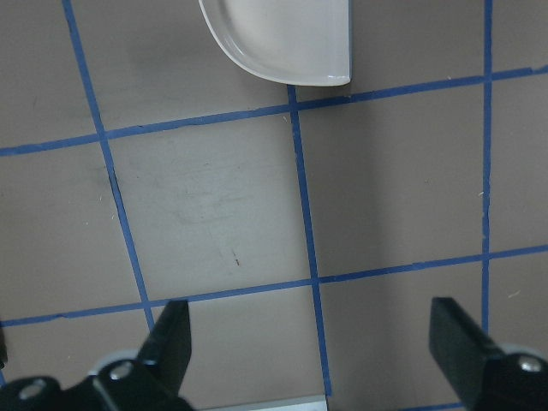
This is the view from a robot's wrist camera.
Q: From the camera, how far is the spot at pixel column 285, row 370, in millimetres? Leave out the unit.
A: 600
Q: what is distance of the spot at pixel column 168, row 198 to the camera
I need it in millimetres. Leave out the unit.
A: 520
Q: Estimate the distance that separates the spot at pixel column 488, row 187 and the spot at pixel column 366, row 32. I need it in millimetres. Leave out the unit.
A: 258
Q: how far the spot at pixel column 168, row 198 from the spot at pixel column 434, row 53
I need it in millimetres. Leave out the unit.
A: 375
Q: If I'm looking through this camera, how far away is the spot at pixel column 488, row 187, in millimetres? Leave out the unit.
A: 529
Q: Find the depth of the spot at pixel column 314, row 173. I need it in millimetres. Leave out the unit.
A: 517
